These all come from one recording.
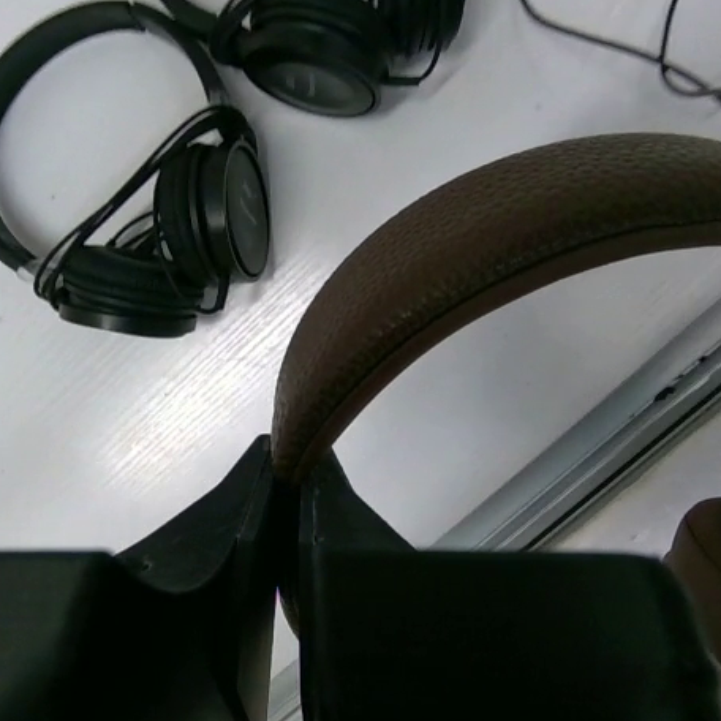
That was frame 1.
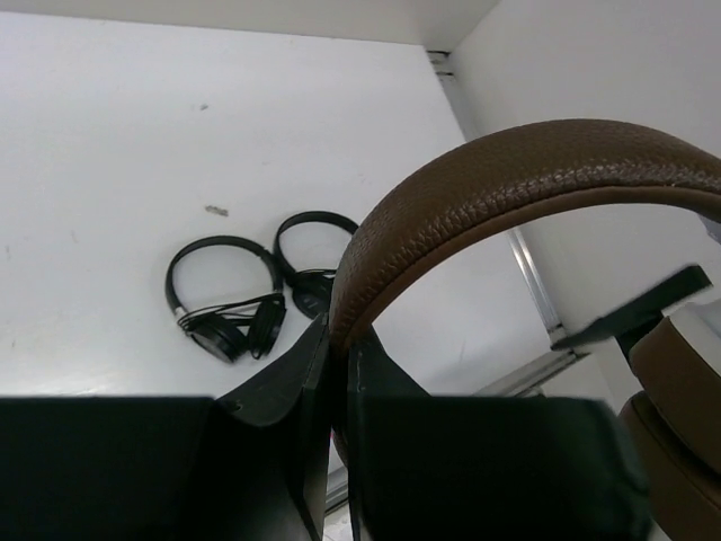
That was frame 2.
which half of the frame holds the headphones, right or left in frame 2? Left
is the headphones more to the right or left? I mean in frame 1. Left
